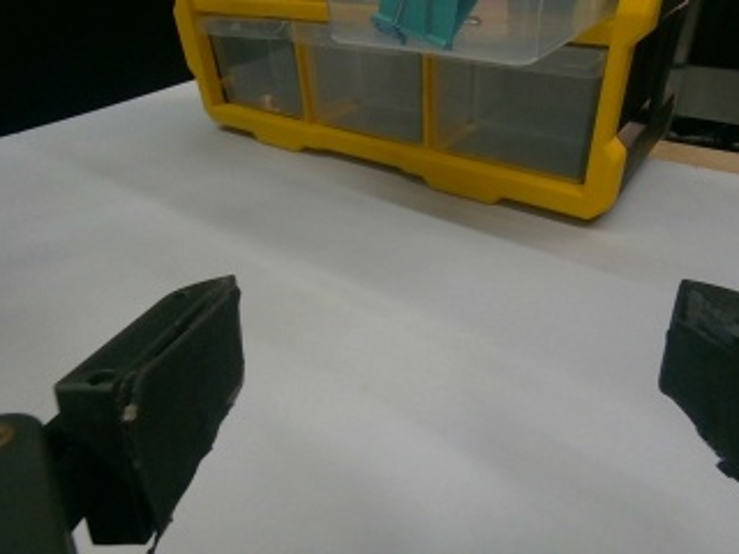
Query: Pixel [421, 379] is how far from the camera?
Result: 22.5 cm
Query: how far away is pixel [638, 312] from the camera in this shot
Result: 24.4 cm
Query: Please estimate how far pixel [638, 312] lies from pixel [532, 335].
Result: 5.8 cm
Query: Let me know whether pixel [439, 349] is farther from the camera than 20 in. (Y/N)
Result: N
